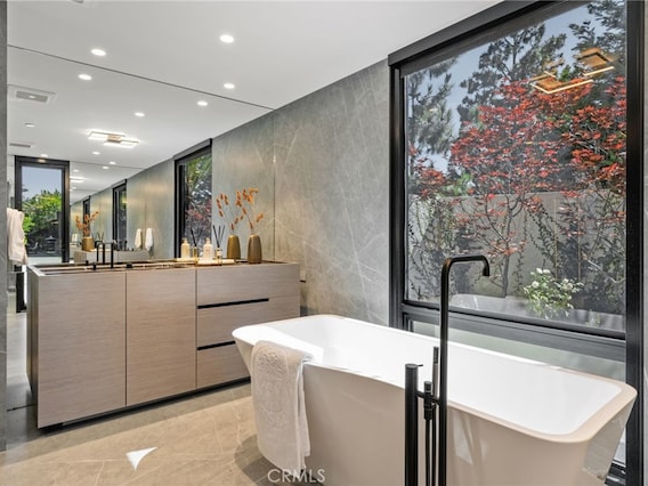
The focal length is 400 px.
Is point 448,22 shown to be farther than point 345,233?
No

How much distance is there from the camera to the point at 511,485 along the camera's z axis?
1281 millimetres

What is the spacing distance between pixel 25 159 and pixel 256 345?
199 cm

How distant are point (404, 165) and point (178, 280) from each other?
1910 millimetres

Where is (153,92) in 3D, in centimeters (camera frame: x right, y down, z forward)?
(-139, -123, 328)

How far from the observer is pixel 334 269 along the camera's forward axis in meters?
3.53

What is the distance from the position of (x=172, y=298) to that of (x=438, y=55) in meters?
2.57

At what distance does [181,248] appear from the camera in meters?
3.47

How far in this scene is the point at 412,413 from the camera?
1.45 meters

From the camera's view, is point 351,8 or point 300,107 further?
point 300,107

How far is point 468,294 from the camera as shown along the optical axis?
2.62m

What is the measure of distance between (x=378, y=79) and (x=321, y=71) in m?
0.47

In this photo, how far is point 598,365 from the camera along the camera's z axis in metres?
2.05

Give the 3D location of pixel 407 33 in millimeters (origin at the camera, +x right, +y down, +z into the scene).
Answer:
(557, -1394, 2680)

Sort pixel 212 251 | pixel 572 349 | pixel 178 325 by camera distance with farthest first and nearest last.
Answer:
pixel 212 251, pixel 178 325, pixel 572 349

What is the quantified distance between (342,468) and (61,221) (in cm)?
244

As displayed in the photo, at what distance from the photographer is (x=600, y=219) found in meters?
2.01

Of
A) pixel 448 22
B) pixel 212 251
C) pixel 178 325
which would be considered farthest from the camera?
pixel 212 251

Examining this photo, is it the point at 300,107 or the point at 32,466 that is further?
the point at 300,107

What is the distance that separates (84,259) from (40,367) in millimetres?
784

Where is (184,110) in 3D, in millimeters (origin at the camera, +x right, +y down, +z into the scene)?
(-1213, -1153, 3485)

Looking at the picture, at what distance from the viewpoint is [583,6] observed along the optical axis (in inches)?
81.6

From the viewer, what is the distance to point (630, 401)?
140 centimetres
